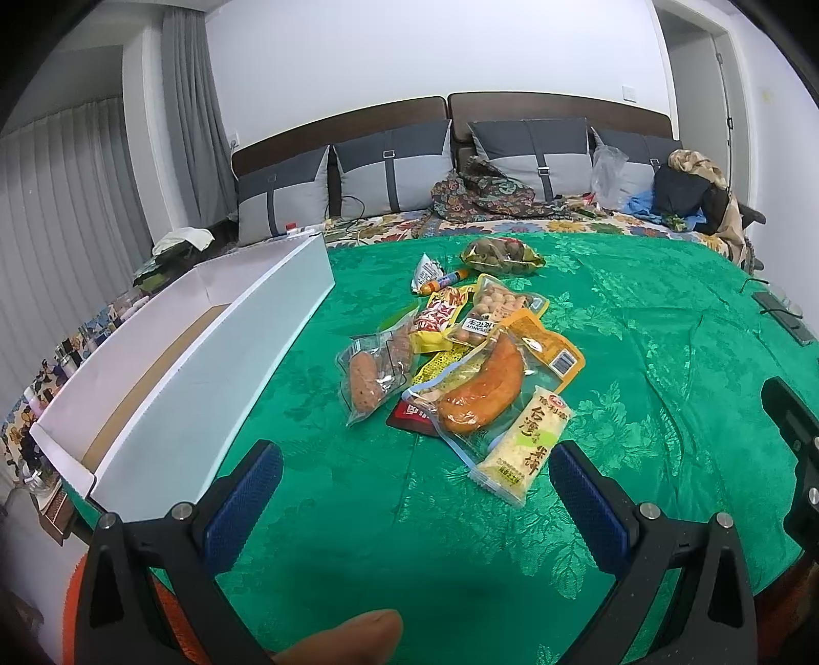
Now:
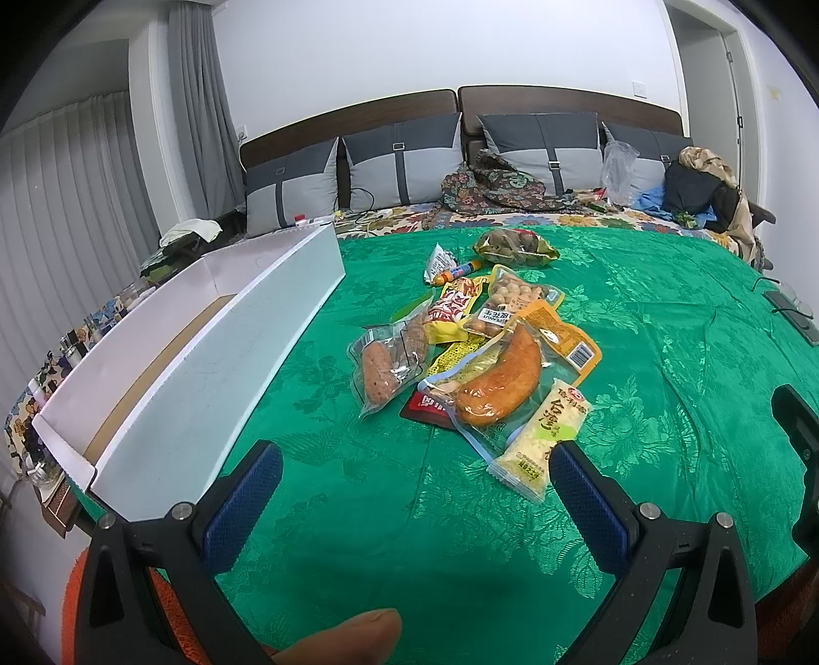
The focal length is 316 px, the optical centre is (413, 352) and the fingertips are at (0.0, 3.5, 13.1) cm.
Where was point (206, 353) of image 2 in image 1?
[200, 363]
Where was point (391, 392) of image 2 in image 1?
[377, 401]
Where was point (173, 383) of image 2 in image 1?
[169, 392]
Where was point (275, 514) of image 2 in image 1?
[267, 518]
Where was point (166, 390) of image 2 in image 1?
[162, 399]
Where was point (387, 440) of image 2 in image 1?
[373, 447]
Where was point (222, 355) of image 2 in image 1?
[215, 367]
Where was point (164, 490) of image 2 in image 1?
[160, 496]
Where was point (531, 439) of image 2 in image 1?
[511, 445]
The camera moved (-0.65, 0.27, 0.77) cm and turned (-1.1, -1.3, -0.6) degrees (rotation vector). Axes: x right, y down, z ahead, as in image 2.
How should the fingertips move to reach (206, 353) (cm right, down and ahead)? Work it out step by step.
Match in image 1: (200, 363)
Lens distortion: too large to triangulate
Depth by eye ≈ 22.0 cm
Right of the camera ≈ -17.1 cm
Down from the camera ≈ 0.1 cm
Offset = (right, down, depth) - fingertips = (-17.1, 0.1, 22.0) - (0.0, 3.5, 13.1) = (-17.1, -3.4, 8.9) cm
Between the fingers? no
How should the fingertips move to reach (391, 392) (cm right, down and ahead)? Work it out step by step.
Match in image 1: (377, 401)
Lens distortion: small
Without the rotation = (377, 401) rotated by (1.1, 1.3, 0.6) degrees = (384, 394)
Parallax in x = 384 - 391 = -7 px, too small to triangulate
Depth by eye ≈ 22.1 cm
Right of the camera = (x - centre x) × depth / focal length = (391 - 413) × 22.1 / 316 = -1.5 cm
Down from the camera = (y - centre y) × depth / focal length = (392 - 352) × 22.1 / 316 = 2.8 cm
Offset = (right, down, depth) - fingertips = (-1.5, 2.8, 22.1) - (0.0, 3.5, 13.1) = (-1.5, -0.7, 9.0) cm
Between the fingers? no
